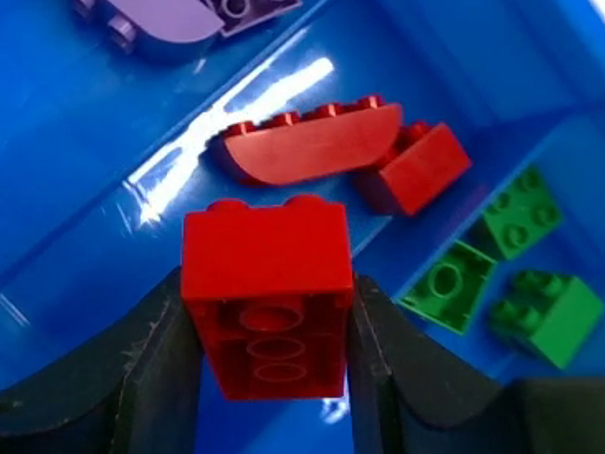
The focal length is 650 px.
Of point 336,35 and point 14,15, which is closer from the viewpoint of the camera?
point 14,15

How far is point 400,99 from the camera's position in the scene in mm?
258

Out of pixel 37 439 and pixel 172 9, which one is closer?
pixel 37 439

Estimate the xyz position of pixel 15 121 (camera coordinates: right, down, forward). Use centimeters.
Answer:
(-9.7, -3.6, 21.8)

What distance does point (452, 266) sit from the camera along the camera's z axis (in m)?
0.243

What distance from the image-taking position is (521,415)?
0.125ft

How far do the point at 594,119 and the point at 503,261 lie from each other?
0.256 ft

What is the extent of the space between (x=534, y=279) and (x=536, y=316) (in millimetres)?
20

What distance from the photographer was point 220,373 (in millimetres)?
160

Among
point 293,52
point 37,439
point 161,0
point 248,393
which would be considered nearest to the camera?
point 37,439

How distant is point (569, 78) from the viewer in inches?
8.14

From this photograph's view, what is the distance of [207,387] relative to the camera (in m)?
0.237

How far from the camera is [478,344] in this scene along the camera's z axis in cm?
27.1

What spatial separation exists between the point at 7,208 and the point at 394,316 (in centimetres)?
15.7

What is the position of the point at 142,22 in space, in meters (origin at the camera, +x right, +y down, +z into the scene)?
(-0.050, -0.064, 0.200)

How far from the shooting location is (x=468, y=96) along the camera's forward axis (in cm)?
25.9

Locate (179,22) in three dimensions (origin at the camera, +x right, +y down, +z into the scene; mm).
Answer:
(-39, -65, 203)

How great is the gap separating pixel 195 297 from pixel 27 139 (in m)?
0.127

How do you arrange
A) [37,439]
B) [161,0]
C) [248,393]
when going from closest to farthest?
1. [37,439]
2. [248,393]
3. [161,0]

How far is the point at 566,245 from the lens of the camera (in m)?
0.277

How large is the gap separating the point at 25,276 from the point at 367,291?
13.9cm

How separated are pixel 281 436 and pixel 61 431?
0.637 ft
